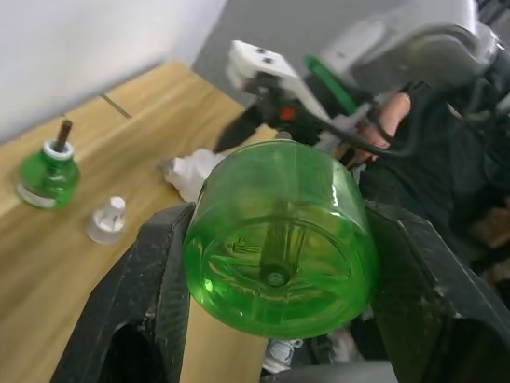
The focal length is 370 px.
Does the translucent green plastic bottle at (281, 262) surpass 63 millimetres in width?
no
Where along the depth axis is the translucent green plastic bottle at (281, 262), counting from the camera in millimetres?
81 millimetres or so.
